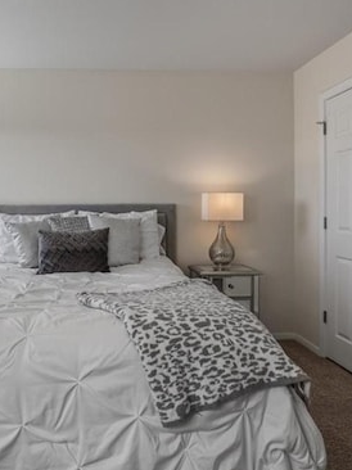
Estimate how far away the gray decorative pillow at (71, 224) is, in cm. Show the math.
Edge pixels: (48, 223), (89, 222)
True size ≈ 31.2 cm
Apparent size = √((89 − 48)² + (223 − 222)²) = 41 px
Focal length ≈ 430 px
Depth = focal length × true size / apparent size = 430 × 31.2 / 41 = 327.2 cm
